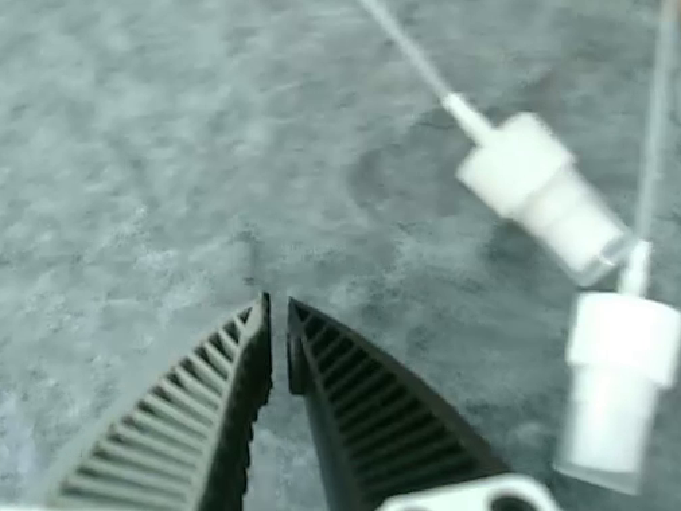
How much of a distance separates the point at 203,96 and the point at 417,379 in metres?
0.098

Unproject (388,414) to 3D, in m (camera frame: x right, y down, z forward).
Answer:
(0.008, 0.026, 0.100)

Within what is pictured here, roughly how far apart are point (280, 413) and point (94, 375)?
46mm

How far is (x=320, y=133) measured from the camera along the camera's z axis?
15.8 cm

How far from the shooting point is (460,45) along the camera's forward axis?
163mm

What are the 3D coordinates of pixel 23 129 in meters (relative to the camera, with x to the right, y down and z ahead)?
(-0.085, -0.034, 0.162)

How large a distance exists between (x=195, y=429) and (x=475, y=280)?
80 millimetres

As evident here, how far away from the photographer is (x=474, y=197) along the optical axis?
0.153 meters

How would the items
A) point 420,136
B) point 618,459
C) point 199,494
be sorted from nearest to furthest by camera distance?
point 199,494, point 618,459, point 420,136

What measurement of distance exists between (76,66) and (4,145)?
2.9cm

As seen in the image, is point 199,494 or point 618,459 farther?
point 618,459

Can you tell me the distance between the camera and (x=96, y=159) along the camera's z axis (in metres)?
0.160

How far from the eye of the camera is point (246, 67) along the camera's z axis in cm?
16.4

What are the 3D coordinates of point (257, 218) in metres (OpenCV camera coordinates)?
(-0.021, -0.009, 0.154)

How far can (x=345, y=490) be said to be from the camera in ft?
0.288

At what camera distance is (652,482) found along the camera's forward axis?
0.138m

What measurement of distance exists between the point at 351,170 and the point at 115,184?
0.062 meters

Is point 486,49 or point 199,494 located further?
point 486,49

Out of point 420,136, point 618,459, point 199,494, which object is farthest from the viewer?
point 420,136

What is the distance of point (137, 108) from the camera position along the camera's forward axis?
0.532ft

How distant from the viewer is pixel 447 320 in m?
0.147

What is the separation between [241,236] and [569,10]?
107mm

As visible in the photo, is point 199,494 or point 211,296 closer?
point 199,494
